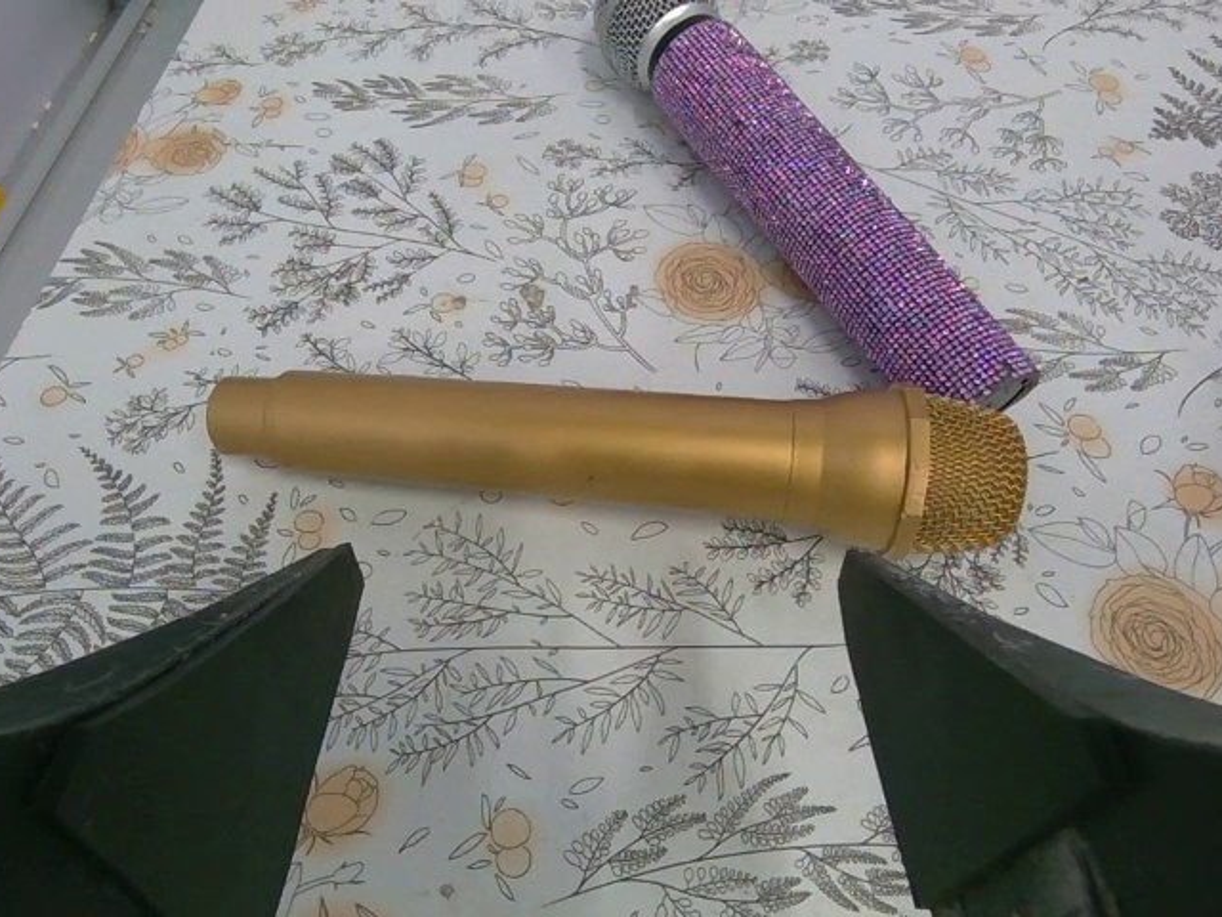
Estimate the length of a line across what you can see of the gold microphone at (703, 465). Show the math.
Real size ≈ 23.3 cm
Opposite edges: (221, 452), (1026, 475)
Size in pixels = √((1026 - 221)² + (475 - 452)²) = 805 px
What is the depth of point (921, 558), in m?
0.248
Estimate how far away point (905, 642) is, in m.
0.116
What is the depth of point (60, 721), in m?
0.073
